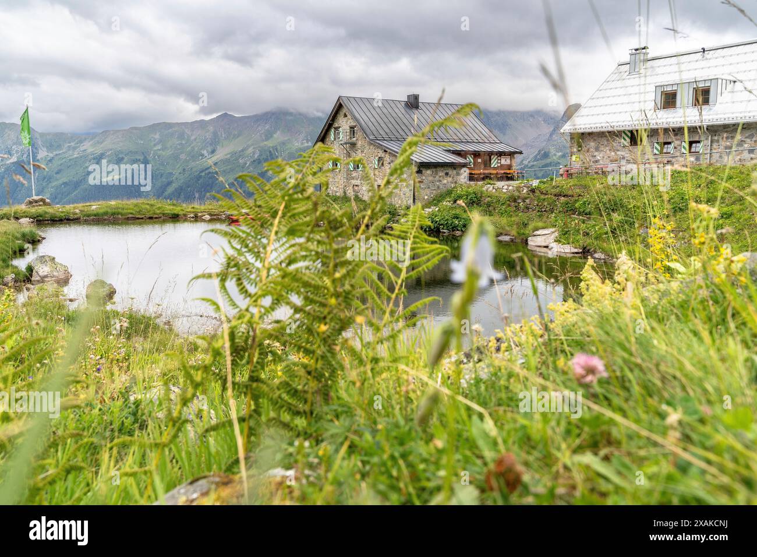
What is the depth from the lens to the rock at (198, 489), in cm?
150.9
